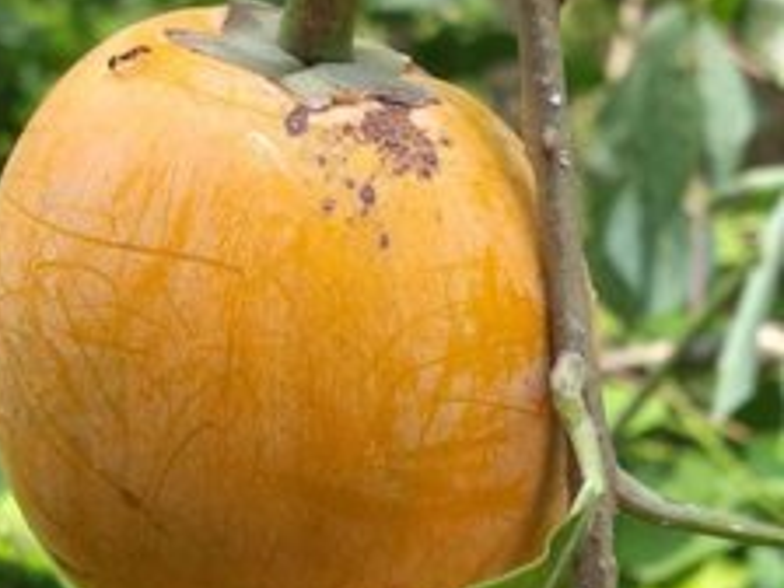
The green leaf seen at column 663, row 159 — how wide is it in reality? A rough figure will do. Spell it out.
thirty-seven millimetres
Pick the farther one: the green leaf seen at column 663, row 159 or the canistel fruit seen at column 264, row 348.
the green leaf
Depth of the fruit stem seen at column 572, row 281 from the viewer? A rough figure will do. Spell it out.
four hundred fifty-one millimetres
